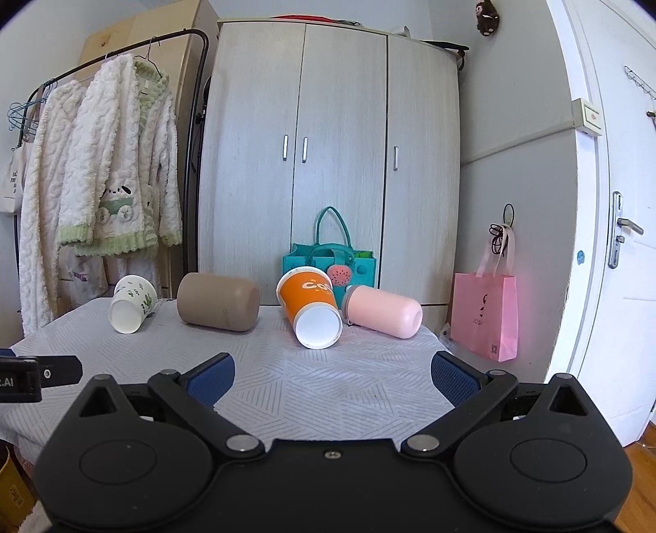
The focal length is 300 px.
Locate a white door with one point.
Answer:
(615,245)

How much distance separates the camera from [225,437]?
0.187ft

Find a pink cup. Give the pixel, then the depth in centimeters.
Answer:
(383, 311), 42.5 centimeters

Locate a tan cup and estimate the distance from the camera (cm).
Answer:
[219, 302], 37.8 cm

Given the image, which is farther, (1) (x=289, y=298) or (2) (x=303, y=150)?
(2) (x=303, y=150)

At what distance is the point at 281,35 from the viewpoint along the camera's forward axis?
0.895 metres

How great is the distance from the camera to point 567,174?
0.582m

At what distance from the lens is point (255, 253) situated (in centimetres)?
108.5

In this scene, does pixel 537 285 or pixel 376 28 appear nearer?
pixel 537 285

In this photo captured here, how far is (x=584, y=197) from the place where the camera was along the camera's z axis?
21.77 inches

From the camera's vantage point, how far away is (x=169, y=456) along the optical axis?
0.157ft

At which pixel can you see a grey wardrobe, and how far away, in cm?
[328, 163], 105.8 cm

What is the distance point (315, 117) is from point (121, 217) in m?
0.752

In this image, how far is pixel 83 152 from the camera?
1.730 feet

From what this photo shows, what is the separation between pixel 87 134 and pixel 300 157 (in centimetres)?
73.2

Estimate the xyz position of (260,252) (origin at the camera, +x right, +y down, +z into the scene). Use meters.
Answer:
(-0.253, -0.123, 1.087)

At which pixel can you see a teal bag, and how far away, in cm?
(332, 262), 93.7 cm

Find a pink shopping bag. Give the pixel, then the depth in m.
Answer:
[485, 322], 0.878 m

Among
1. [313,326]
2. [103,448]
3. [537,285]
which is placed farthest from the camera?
[537,285]

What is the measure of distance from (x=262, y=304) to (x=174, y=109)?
81.9 centimetres

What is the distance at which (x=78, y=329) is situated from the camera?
0.328 metres

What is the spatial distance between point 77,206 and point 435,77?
1.376 meters

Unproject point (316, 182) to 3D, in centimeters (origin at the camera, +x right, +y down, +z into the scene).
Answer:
(-4.9, -37.6, 106.7)
